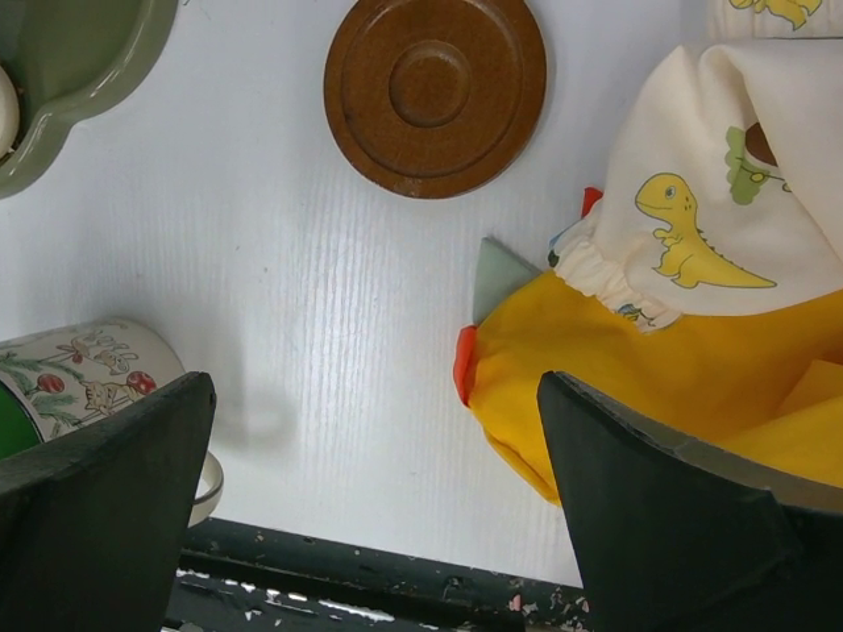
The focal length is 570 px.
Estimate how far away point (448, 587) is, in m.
0.34
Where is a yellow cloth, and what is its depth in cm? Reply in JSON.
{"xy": [710, 374], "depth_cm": 26.1}
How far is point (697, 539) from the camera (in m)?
0.08
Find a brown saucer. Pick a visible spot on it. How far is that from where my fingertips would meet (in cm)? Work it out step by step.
Where the fingertips would meet: pixel (374, 382), depth ≈ 15.0 cm
Brown saucer: pixel (435, 66), depth ≈ 27.7 cm
Ahead = object depth - fingertip depth = 27.7 - 15.0 = 12.7 cm
Right of the fingertips ≈ 2.8 cm
Down from the fingertips ≈ -14.0 cm
Total distance = √(ahead² + right² + down²) = √(12.7² + 2.8² + (-14.0)²) = 19.1 cm
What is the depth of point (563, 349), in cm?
26.2
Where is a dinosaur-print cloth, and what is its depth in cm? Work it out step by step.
Pixel: (768, 207)
Edge pixels: (746, 41), (746, 314)
Apparent span = 314 - 41 = 273 px
Physical span ≈ 9.2 cm
Distance = focal length × physical span / apparent span = 570 × 9.2 / 273 = 19.2 cm
